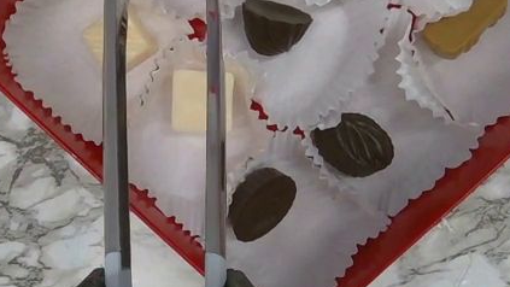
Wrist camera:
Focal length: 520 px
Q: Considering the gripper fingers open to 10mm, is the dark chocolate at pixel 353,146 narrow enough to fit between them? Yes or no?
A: No.
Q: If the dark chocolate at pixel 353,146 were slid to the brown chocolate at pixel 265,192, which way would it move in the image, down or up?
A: Down.
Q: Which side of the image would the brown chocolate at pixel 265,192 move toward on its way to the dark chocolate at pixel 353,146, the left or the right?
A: Right.
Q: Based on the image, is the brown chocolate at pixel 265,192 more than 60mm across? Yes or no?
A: No.
